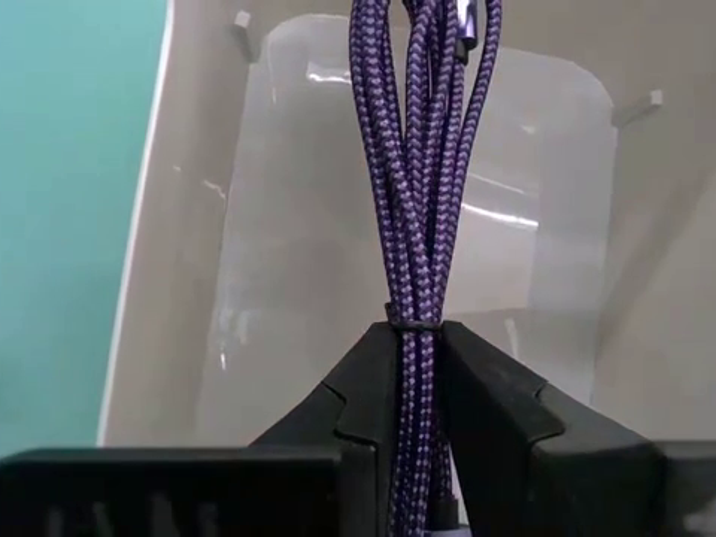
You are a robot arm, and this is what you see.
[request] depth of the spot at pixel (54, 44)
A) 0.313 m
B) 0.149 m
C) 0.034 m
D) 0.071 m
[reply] B)
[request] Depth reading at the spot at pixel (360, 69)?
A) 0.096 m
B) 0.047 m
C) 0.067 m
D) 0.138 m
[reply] A)
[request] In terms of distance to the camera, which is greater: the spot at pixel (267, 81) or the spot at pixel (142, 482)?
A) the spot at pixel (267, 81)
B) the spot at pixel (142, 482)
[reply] A)
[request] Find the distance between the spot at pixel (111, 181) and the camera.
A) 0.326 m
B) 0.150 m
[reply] B)
